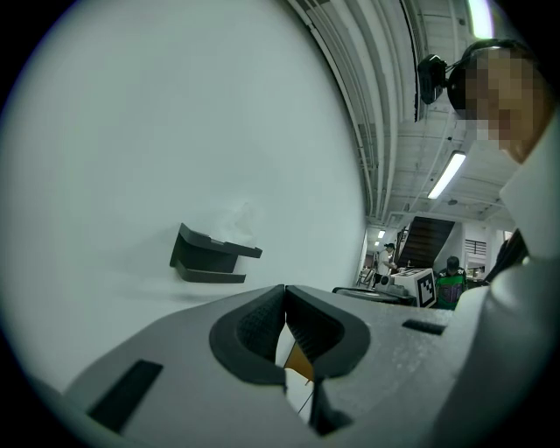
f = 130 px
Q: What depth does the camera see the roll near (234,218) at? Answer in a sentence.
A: From where the picture was taken, the roll near (234,218) is about 34 cm away.
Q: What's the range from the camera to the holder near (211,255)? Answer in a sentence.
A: From the viewpoint of this photo, the holder near (211,255) is 30 cm away.
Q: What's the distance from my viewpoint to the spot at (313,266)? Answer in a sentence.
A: Relative to the camera, the spot at (313,266) sits at a depth of 80 cm.
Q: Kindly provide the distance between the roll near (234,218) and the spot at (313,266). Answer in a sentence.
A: The real-world distance between the roll near (234,218) and the spot at (313,266) is approximately 64 cm.
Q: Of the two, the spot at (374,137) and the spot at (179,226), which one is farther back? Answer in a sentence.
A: From the camera's viewpoint, the farther of the spot at (374,137) and the spot at (179,226) is the spot at (374,137).
